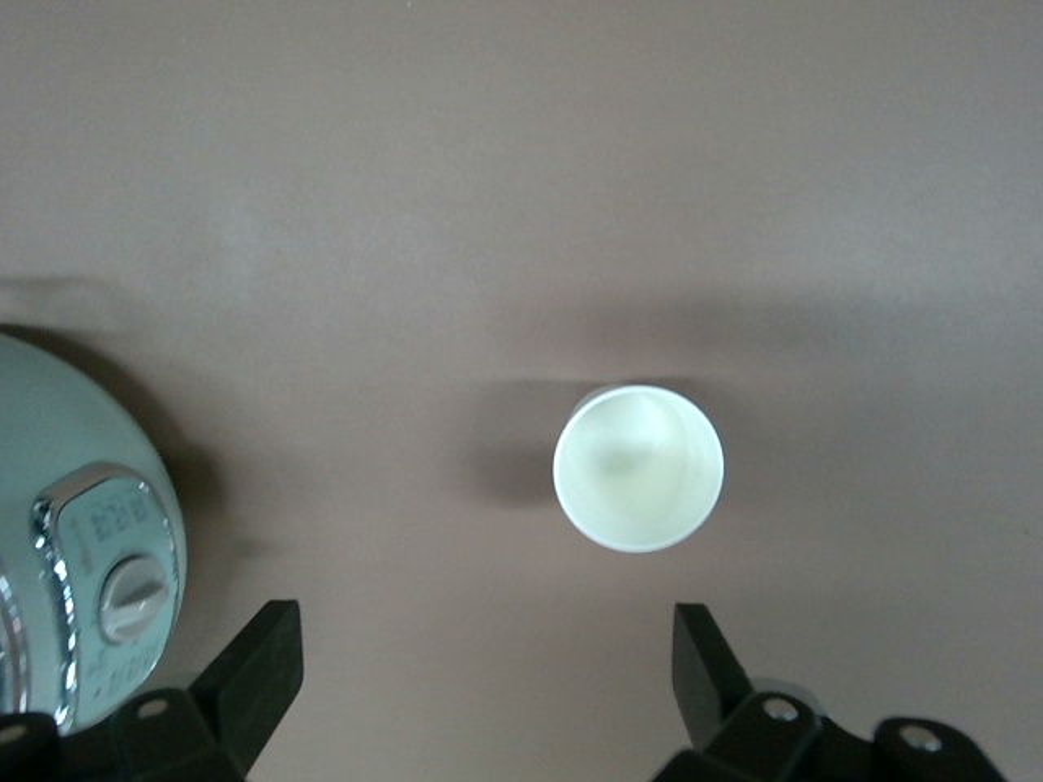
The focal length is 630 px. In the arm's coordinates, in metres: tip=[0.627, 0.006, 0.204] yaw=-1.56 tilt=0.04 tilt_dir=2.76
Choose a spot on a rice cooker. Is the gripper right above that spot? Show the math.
Rice cooker: at (82, 605)
Where the gripper would land: (515, 458)
Error right in the picture ≈ -0.184 m
Error up in the picture ≈ -0.037 m
Picture right, in the arm's axes = (cos(yaw), sin(yaw)) = (cos(-1.56), sin(-1.56)) = (0.011, -1.000)
Picture up, in the arm's axes = (-sin(yaw), cos(yaw)) = (1.000, 0.011)
Move = error right × picture right + error up × picture up = -0.184 × (0.011, -1.000) + (-0.037) × (1.000, 0.011) = (-0.039, 0.184) m
New position = tip + move = (0.627, 0.006) + (-0.039, 0.184) = (0.588, 0.190) m
Length of the move = √((-0.039)² + 0.184²) = 0.188 m
Lined up (within 0.02 m)? 0.188 ≥ 0.02, so no
